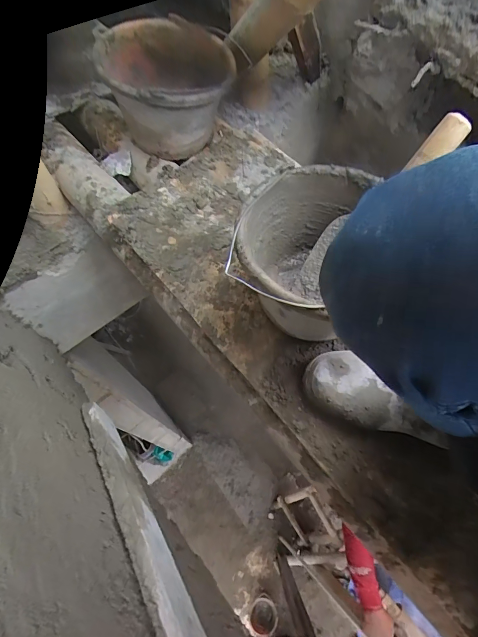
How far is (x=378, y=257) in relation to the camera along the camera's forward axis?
0.148m

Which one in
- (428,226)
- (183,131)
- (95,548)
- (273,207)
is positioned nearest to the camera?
(428,226)

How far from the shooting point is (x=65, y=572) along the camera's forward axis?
13.52 inches

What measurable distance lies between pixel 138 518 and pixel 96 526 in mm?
60

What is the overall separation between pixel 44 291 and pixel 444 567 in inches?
33.64

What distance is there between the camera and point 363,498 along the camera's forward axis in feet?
1.521

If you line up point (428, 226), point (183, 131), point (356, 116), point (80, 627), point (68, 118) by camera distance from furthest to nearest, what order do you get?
1. point (356, 116)
2. point (68, 118)
3. point (183, 131)
4. point (80, 627)
5. point (428, 226)

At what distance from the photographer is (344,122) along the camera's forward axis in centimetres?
101.1

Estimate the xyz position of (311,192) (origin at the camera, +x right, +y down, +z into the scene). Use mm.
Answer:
(106, -183, 529)

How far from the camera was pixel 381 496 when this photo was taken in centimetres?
46.4

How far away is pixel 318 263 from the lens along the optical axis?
548mm

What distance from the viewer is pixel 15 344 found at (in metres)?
0.697

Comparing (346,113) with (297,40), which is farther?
(346,113)

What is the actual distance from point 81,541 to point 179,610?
0.467 feet

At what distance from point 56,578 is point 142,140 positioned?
0.687 m

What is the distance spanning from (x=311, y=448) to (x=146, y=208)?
48.9 centimetres

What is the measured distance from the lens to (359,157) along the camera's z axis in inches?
43.11

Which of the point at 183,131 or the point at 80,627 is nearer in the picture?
the point at 80,627

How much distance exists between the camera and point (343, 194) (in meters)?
0.524

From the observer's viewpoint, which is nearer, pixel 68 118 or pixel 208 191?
pixel 208 191

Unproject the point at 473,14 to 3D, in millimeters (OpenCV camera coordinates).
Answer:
(410, -532, 637)

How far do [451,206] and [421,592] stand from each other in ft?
1.701

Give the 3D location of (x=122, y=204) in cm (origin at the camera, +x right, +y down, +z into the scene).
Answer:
(-21.0, -20.6, 65.6)
